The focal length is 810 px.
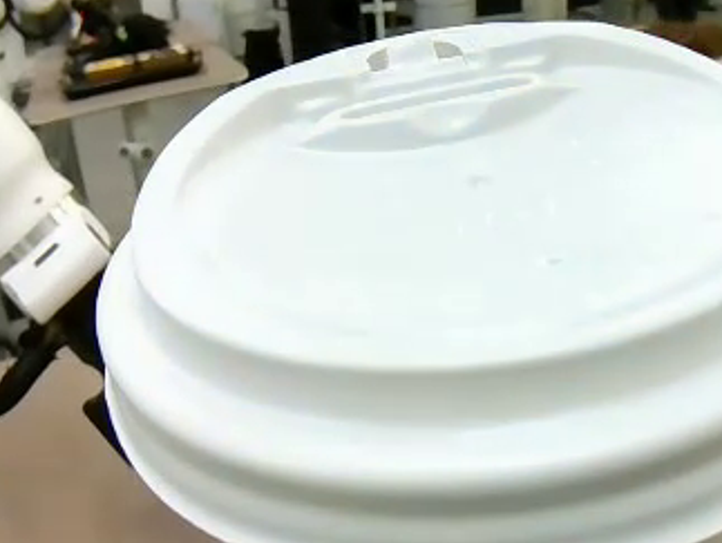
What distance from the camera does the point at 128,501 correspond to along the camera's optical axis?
71.3 cm

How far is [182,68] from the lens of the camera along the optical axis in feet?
7.064

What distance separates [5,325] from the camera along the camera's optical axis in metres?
2.287

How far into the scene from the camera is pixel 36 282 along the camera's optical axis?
494mm

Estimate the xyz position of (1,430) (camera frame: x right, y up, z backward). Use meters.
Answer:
(-0.399, -0.171, -0.827)

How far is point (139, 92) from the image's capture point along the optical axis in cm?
204.9

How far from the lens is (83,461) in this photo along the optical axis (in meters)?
0.769

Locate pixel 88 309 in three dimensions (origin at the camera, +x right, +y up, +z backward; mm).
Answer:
(-188, -26, -539)

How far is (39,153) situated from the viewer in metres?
0.543

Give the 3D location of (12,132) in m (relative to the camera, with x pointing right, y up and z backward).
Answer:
(-0.242, 0.093, -0.523)

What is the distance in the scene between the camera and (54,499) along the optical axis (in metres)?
0.722

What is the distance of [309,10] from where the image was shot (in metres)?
4.357
